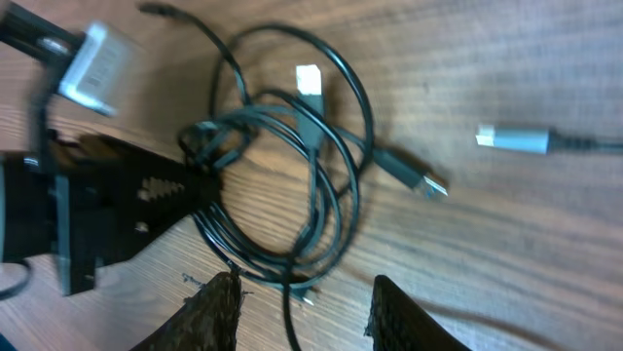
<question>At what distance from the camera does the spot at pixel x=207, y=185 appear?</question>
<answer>about 231 mm</answer>
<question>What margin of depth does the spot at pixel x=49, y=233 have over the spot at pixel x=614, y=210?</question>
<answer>about 27 mm</answer>
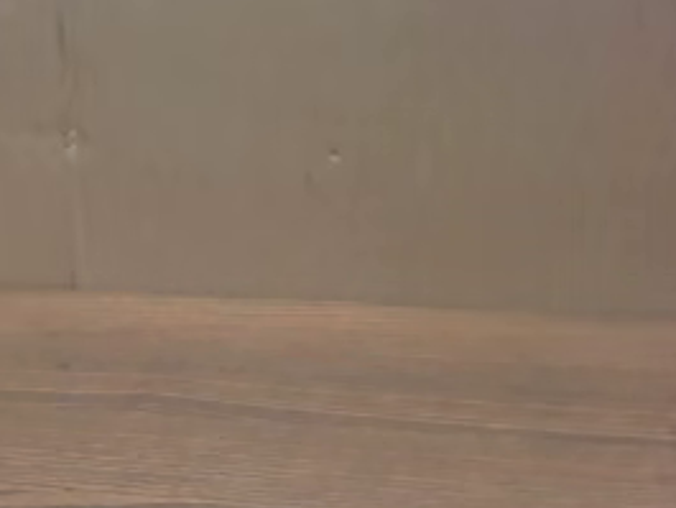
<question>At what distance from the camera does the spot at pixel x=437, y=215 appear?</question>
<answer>about 621 mm</answer>
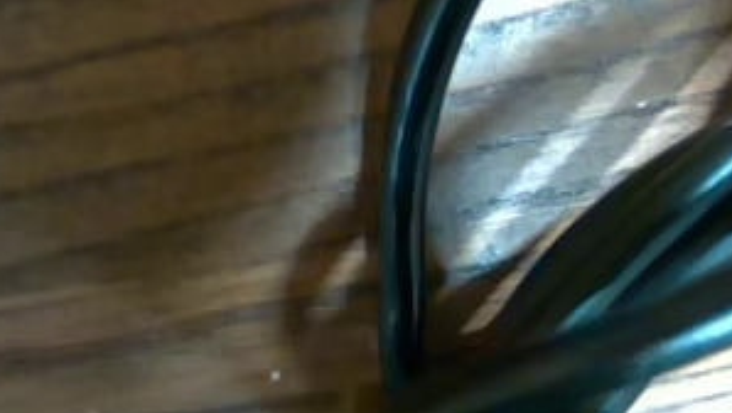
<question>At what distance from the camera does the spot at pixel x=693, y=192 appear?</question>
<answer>about 65 mm</answer>
